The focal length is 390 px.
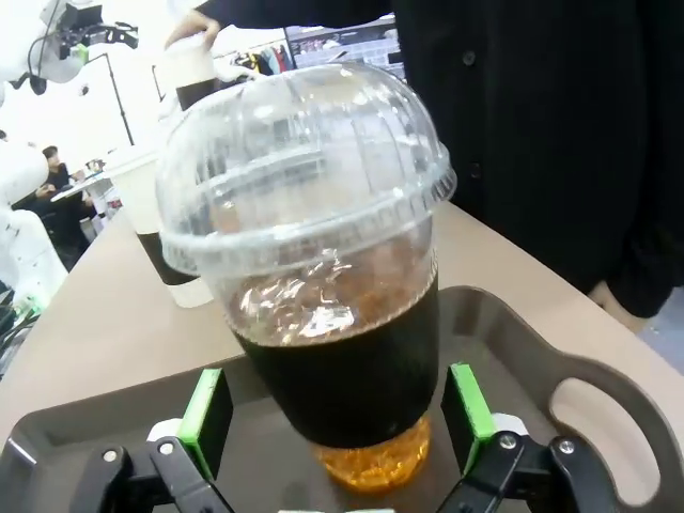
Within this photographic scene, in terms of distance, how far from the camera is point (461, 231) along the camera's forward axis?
38.5 centimetres

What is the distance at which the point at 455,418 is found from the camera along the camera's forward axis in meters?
0.117

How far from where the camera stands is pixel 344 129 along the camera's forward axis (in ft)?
0.273

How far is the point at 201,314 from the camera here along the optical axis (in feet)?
1.159

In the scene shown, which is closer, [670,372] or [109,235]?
[670,372]

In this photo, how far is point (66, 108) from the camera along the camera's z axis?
6.683ft

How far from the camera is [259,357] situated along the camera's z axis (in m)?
0.111

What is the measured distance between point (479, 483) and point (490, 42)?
0.373 meters

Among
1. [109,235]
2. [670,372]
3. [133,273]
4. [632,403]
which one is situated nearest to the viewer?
[632,403]

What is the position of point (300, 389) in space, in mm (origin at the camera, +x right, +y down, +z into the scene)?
(-13, 38, 114)

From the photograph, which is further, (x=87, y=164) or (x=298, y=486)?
(x=87, y=164)

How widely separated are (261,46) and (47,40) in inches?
165.95

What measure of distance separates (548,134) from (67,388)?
507mm

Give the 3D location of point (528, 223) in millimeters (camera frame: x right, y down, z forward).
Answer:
(190, -43, 366)

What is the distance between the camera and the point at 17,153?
63.8 cm

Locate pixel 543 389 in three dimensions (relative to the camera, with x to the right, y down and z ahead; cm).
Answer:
(11.1, 6.8, 18.7)

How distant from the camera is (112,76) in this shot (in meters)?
2.112

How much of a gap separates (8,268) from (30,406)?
63.7 centimetres

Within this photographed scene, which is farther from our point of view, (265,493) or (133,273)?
(133,273)

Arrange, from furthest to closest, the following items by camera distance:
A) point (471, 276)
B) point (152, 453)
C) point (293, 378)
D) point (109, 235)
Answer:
point (109, 235)
point (471, 276)
point (293, 378)
point (152, 453)

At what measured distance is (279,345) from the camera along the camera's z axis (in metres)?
0.103

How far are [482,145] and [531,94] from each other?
9.5 cm

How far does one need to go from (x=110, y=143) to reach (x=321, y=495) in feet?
9.157
